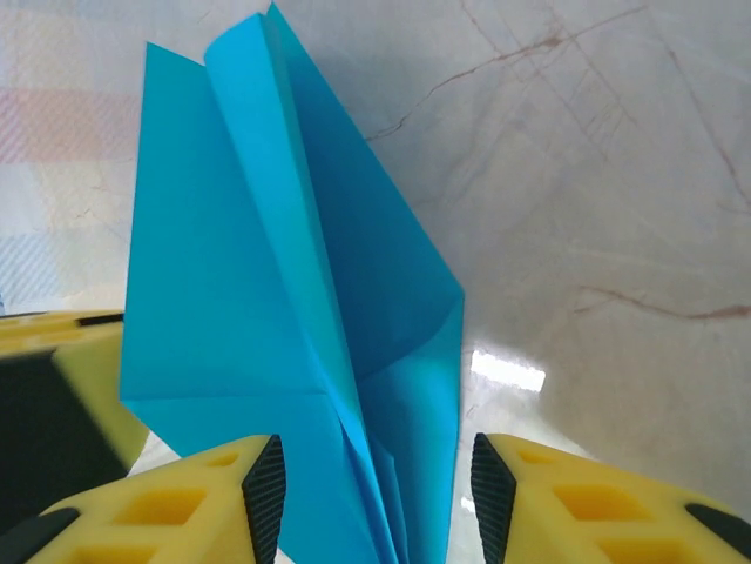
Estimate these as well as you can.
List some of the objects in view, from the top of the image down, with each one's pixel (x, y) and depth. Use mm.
plaid cloth: [72, 79], 232 mm
blue folded paper: [281, 282], 120 mm

